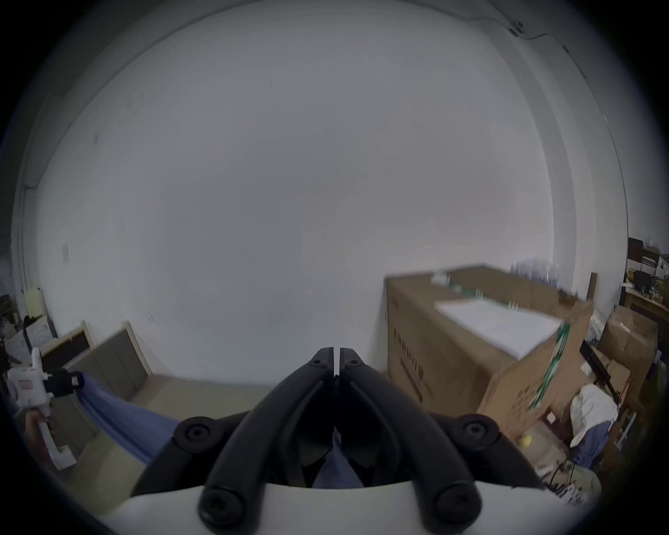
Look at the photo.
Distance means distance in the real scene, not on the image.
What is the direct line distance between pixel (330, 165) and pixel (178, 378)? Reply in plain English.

Around 142.9 centimetres, point to point.

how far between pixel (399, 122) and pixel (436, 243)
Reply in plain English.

Around 57.2 centimetres.

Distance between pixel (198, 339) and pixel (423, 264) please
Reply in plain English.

My estimate is 114.7 centimetres.

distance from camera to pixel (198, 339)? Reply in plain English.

It's about 80.9 centimetres away.

